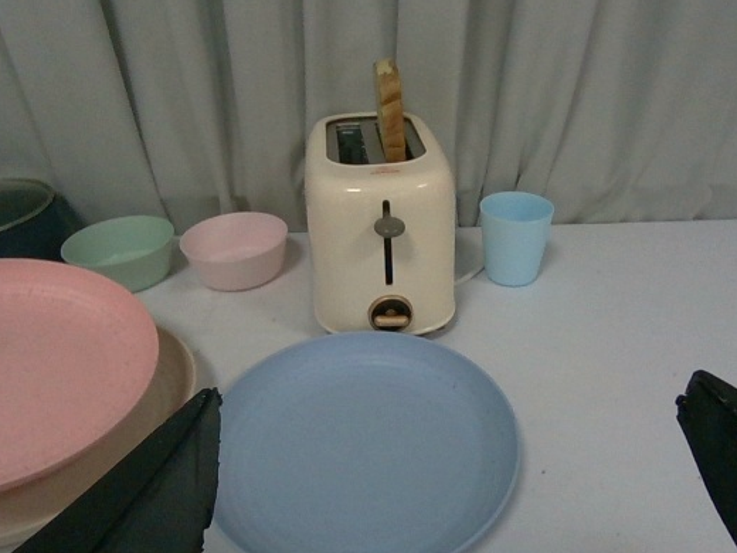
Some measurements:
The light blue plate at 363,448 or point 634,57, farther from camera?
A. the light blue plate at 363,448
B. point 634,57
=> B
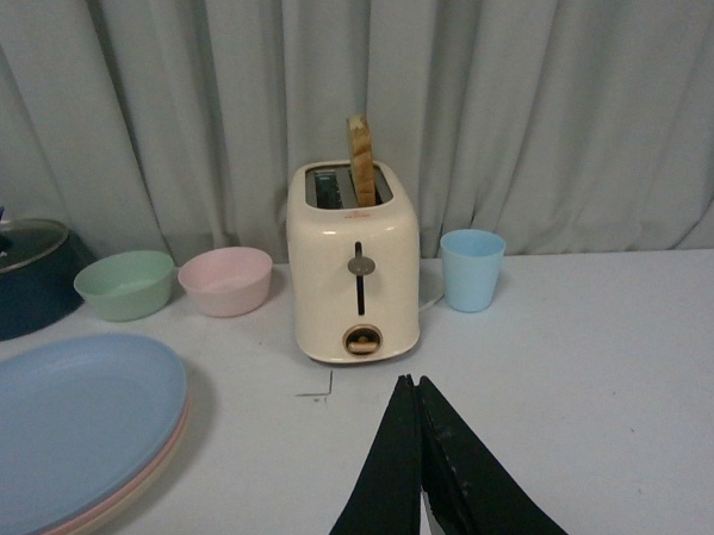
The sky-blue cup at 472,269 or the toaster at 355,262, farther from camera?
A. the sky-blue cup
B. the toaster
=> A
